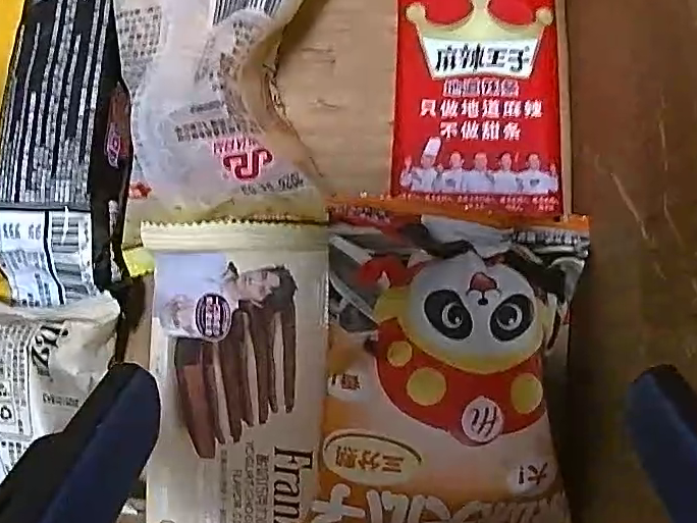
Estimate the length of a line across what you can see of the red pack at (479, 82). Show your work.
Actual size ~ 5.6 cm
Endpoints: (395, 82), (559, 82)
Size in pixels = 559 - 395 = 164 px
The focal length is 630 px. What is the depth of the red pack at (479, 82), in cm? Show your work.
Depth = focal length * actual size / size in pixels = 630 * 5.6 / 164 = 21.5 cm
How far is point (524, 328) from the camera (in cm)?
16.8
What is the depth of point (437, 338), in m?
0.17
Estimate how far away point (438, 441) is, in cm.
15.8
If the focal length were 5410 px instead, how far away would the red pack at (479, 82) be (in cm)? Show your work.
Depth = focal length * actual size / size in pixels = 5410 * 5.6 / 164 = 184.7 cm
